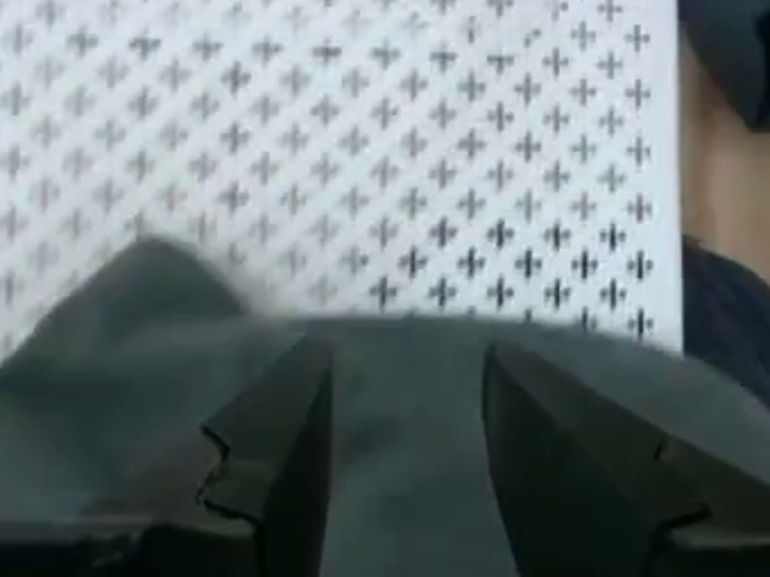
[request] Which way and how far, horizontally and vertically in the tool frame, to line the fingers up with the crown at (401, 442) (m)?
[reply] right: 0.004 m, then down: 0.051 m
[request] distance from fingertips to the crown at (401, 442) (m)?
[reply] about 0.080 m
